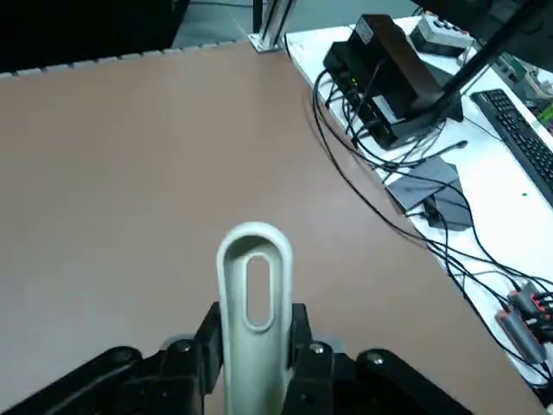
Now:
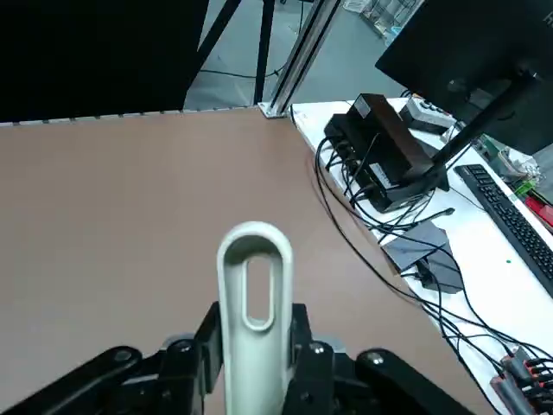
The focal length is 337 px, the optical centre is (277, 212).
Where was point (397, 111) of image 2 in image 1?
[407, 33]
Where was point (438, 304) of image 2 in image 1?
[445, 243]
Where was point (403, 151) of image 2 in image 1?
[410, 80]
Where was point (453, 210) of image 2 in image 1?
[466, 142]
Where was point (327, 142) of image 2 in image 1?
[327, 75]
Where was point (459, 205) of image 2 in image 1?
[473, 136]
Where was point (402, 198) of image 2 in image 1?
[408, 133]
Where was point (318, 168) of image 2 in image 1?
[316, 105]
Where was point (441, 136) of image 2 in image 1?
[457, 59]
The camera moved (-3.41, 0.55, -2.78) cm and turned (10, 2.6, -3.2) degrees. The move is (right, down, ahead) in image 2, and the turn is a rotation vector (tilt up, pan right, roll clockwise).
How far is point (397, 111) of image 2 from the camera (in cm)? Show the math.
In image 1: (407, 33)
Lens distortion: small
Corrected for the turn = (407, 33) rotated by (-10, -2.6, 3.2) degrees = (389, 111)
Disparity in x = 389 - 397 = -8 px, too small to triangulate
Depth ≈ 109.2 cm
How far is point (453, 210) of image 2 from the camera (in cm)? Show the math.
In image 1: (466, 142)
Lens distortion: small
Corrected for the turn = (466, 142) rotated by (-10, -2.6, 3.2) degrees = (445, 212)
Disparity in x = 445 - 453 = -8 px, too small to triangulate
Depth ≈ 89.0 cm
